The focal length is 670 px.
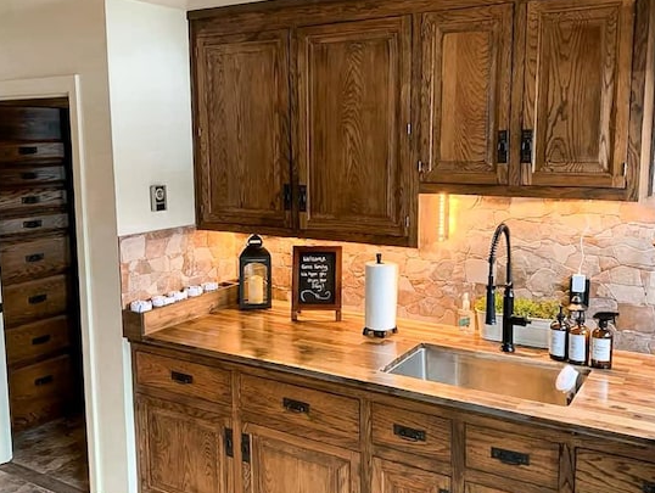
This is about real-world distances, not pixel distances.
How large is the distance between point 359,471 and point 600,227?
1299 mm

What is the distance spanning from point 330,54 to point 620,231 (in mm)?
1333

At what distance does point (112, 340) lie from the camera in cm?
302

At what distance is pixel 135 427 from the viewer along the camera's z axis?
307cm

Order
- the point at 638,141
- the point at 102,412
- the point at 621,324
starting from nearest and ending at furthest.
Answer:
the point at 638,141
the point at 621,324
the point at 102,412

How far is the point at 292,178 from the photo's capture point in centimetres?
291

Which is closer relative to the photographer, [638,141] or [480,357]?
[638,141]

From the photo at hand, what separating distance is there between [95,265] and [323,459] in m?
1.32

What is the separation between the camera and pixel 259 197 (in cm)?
302

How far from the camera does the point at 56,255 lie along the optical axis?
13.7 ft

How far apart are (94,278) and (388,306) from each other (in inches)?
51.9

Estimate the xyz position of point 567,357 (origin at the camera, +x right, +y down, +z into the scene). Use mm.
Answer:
(887, 409, 2466)

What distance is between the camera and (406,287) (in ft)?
10.1

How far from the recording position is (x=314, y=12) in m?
2.73

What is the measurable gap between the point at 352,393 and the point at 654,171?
1.36 m

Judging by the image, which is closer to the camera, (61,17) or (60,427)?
(61,17)

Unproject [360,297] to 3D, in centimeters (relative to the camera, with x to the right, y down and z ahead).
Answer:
(16, 24, 320)

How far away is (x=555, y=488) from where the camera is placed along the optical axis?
2053mm

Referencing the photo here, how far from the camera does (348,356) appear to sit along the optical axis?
2619 millimetres

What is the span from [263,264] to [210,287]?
297mm

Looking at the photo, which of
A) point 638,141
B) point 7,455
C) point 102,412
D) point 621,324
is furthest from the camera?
point 7,455

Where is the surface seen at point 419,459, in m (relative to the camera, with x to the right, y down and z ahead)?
(0.31, 0.73, 2.30)
